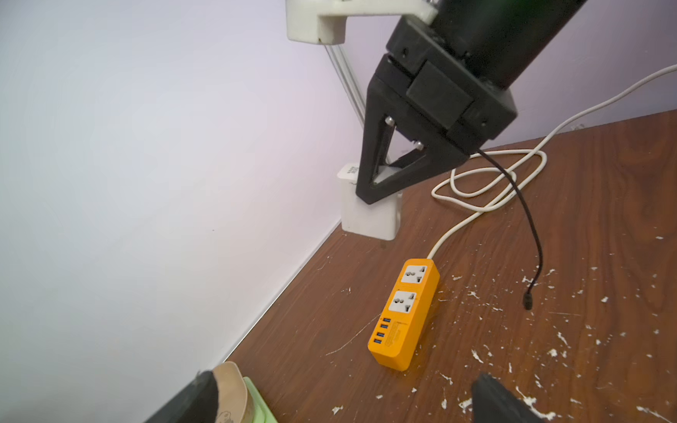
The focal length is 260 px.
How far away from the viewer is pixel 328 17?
0.526 ft

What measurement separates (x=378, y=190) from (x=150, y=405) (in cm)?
59.4

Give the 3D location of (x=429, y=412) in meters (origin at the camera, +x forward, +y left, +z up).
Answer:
(0.265, -0.099, -0.203)

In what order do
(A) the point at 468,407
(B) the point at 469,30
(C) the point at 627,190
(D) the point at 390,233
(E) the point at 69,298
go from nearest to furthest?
(B) the point at 469,30, (D) the point at 390,233, (A) the point at 468,407, (C) the point at 627,190, (E) the point at 69,298

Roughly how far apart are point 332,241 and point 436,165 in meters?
0.525

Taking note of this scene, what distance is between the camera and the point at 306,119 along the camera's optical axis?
2.275 ft

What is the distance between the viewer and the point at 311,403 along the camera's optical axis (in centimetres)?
34.5

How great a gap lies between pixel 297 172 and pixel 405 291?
1.359ft

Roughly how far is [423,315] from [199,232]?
44.7 centimetres

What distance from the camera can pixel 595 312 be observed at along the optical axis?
0.261 m

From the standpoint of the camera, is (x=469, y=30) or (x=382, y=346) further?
(x=382, y=346)

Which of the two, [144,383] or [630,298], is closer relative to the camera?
[630,298]

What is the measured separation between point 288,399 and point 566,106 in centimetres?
69.0

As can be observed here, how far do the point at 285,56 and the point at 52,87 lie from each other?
427 mm

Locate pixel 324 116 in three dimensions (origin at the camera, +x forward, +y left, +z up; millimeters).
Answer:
(730, 38, 239)

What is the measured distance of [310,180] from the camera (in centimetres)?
70.0

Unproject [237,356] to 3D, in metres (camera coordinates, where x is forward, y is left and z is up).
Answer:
(0.509, 0.206, -0.275)

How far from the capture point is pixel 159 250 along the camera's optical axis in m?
0.484

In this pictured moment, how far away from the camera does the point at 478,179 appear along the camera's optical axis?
538 millimetres

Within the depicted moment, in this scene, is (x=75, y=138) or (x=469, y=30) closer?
(x=469, y=30)

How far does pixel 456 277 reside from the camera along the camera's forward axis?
38.5cm

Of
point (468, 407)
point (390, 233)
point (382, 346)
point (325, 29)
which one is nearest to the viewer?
point (325, 29)

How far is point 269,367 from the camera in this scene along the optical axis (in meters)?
0.442
